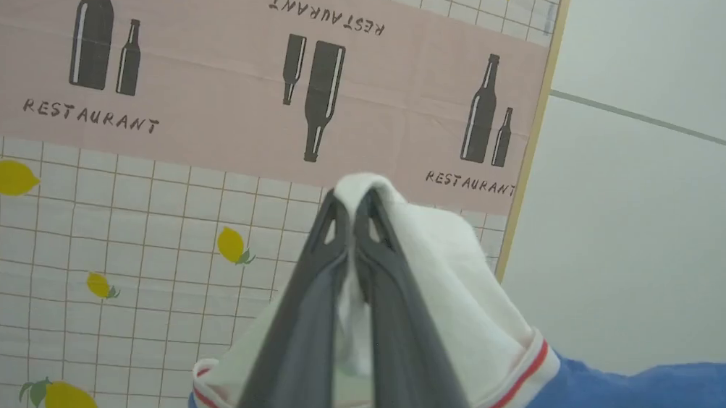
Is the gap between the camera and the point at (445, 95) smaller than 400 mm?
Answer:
no
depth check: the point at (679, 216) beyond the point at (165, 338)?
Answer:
yes
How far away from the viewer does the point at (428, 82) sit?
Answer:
The depth is 553 mm.
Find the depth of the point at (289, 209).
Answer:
The camera is 536 mm from the point at (289, 209).
